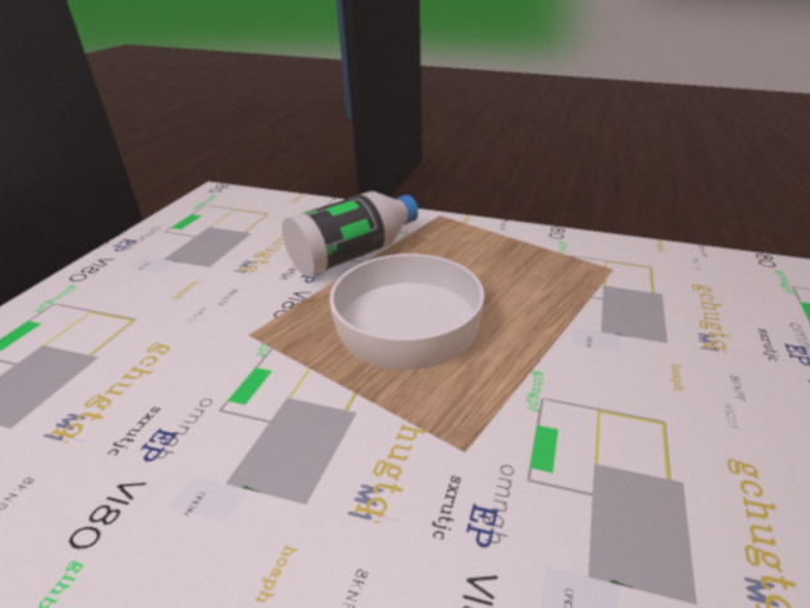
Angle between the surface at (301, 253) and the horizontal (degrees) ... 90
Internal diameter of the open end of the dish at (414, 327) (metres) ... 0.124
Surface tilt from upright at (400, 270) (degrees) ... 6
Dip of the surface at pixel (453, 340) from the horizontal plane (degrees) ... 86
